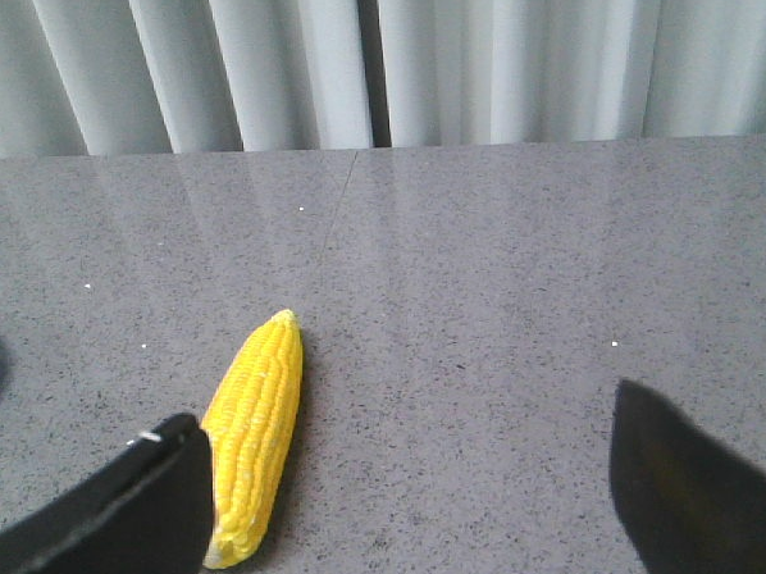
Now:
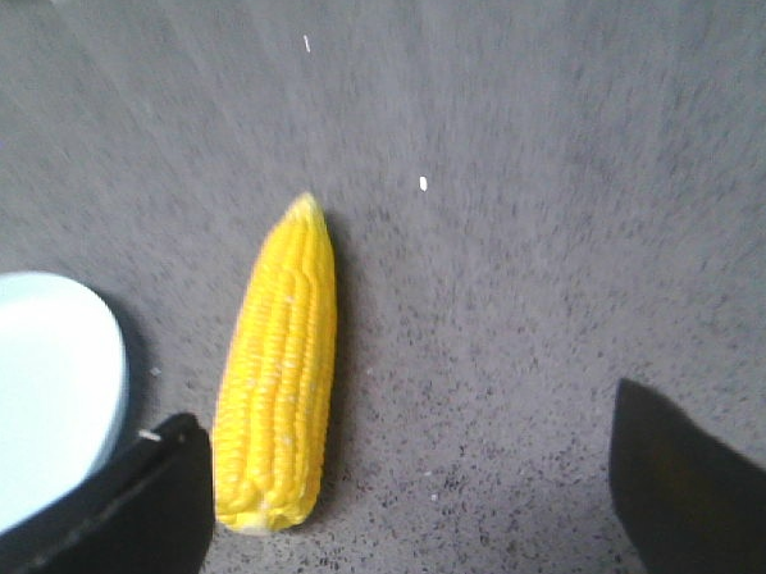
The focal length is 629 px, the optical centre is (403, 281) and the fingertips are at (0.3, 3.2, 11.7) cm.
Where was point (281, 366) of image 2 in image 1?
[249, 421]
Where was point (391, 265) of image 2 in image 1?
[349, 372]
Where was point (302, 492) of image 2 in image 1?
[252, 521]
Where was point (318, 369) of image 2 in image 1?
[279, 432]
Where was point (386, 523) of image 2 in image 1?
[318, 572]
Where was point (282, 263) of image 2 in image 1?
[261, 350]
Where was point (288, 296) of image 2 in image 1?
[263, 372]
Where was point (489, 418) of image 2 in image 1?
[418, 493]
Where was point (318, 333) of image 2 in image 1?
[283, 404]
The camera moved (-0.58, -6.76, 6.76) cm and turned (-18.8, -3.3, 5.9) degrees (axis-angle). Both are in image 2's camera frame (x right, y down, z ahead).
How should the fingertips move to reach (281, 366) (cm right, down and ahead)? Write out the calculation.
Same point in image 1: (249, 421)
Lens distortion: small
Corrected for the turn = (249, 421) rotated by (18.8, 3.3, -5.9) degrees = (294, 225)
Disparity in y = 225 − 366 = -141 px
Pixels from centre = 225 − 281 = -56 px
Depth = (focal length × move down − pixels from centre × move ahead) ÷ disparity = (629 × (-6.76) − (-56) × 6.76) ÷ (-141) = (-4252.04 − (-378.56)) ÷ (-141) = -3873.48 ÷ (-141) = 27.5 cm
Right of the camera = (x − centre x) × depth ÷ focal length = (281 − 403) × 27.5 ÷ 629 = -5.3 cm
Down from the camera = (y − centre y) × depth ÷ focal length = (366 − 281) × 27.5 ÷ 629 = 3.7 cm
Offset = (right, down, depth) − fingertips = (-5.3, 3.7, 27.5) − (0.3, 3.2, 11.7) = (-5.6, 0.5, 15.8) cm
Between the fingers? no
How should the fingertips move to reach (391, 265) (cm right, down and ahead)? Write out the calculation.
Same point in image 1: (349, 372)
Lens distortion: small
Corrected for the turn = (349, 372) rotated by (18.8, 3.3, -5.9) degrees = (384, 167)
Disparity in y = 167 − 265 = -98 px
Pixels from centre = 167 − 281 = -114 px
Depth = (focal length × move down − pixels from centre × move ahead) ÷ disparity = (629 × (-6.76) − (-114) × 6.76) ÷ (-98) = (-4252.04 − (-770.64)) ÷ (-98) = -3481.4 ÷ (-98) = 35.5 cm
Right of the camera = (x − centre x) × depth ÷ focal length = (391 − 403) × 35.5 ÷ 629 = -0.7 cm
Down from the camera = (y − centre y) × depth ÷ focal length = (265 − 281) × 35.5 ÷ 629 = -0.9 cm
Offset = (right, down, depth) − fingertips = (-0.7, -0.9, 35.5) − (0.3, 3.2, 11.7) = (-1.0, -4.1, 23.8) cm
Between the fingers? no
